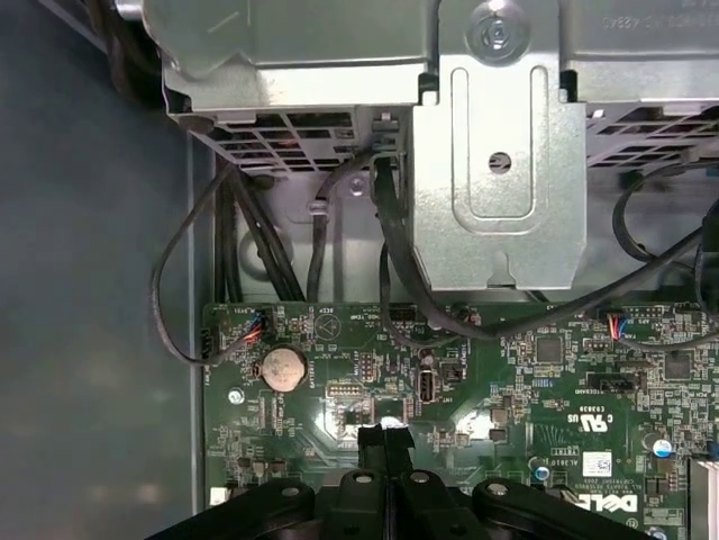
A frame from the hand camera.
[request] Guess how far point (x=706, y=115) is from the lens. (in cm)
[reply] roughly 14.1 centimetres
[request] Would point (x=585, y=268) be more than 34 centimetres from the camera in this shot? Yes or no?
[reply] no
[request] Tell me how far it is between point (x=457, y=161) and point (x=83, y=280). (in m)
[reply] roughly 0.117 metres
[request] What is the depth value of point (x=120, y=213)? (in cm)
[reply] roughly 15.3 centimetres
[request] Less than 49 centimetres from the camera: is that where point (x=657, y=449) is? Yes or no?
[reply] yes
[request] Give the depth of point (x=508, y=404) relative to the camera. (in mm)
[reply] roughly 208 millimetres
